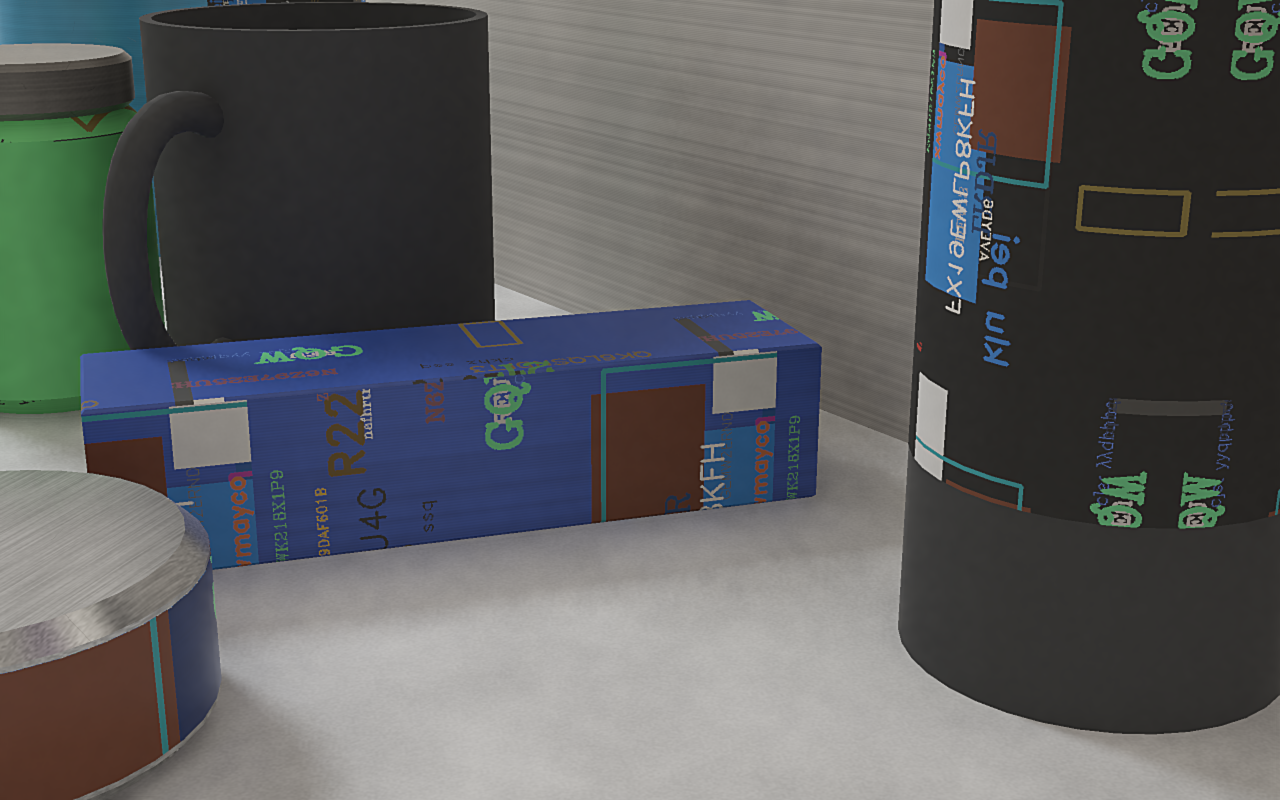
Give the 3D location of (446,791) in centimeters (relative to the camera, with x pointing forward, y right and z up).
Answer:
(27.3, -3.3, -6.6)

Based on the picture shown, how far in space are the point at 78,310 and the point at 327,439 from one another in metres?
0.132

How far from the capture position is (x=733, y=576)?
356mm

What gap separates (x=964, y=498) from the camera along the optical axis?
29.5cm

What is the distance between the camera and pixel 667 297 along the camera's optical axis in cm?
51.9

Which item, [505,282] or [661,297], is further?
[505,282]

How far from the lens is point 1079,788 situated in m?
0.274

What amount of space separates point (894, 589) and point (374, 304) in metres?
0.154

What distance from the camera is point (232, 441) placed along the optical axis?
13.79 inches

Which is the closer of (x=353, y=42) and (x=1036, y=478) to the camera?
(x=1036, y=478)

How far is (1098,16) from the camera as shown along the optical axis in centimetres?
25.7

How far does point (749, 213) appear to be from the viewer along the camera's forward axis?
0.478m

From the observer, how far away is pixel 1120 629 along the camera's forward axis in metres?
0.286

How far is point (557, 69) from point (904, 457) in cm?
19.9

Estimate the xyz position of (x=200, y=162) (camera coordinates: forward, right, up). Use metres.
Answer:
(0.407, -0.110, 0.060)

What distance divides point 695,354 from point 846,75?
103 millimetres

